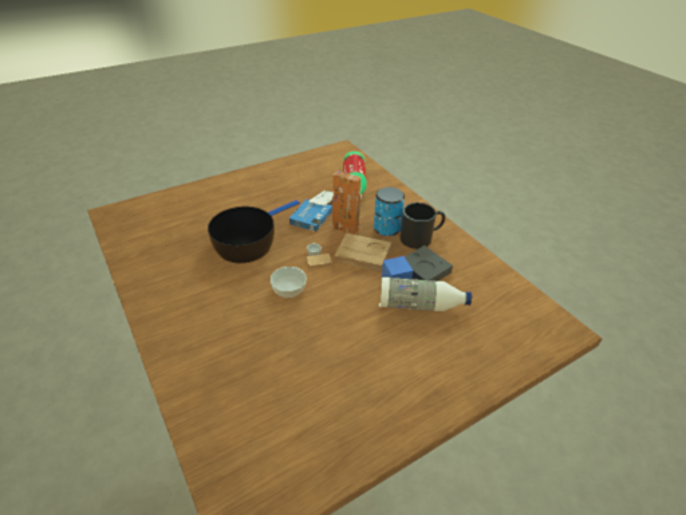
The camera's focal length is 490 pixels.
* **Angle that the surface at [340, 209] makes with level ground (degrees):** 90 degrees
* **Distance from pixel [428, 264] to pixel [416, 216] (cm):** 16.7 cm
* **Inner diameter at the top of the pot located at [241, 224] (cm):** 15.9 cm
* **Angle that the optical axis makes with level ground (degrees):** 41 degrees
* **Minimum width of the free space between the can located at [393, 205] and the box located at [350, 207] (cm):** 4.0 cm
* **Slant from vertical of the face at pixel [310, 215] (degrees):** 89 degrees
